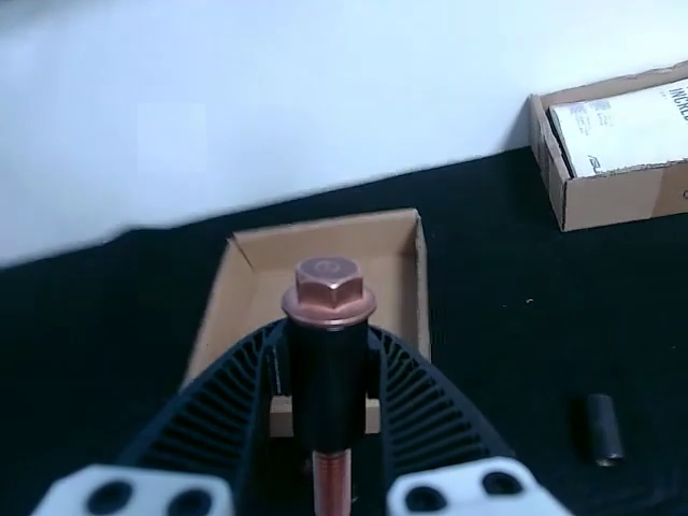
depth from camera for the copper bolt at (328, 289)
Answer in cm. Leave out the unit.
10.9
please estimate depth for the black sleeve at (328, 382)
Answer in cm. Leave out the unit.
11.7
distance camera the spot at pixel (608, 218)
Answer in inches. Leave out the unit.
13.6
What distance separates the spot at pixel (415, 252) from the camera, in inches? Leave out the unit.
14.8
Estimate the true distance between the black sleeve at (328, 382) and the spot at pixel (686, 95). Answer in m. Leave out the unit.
0.368
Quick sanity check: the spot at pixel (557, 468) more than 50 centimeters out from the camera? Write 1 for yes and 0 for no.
0
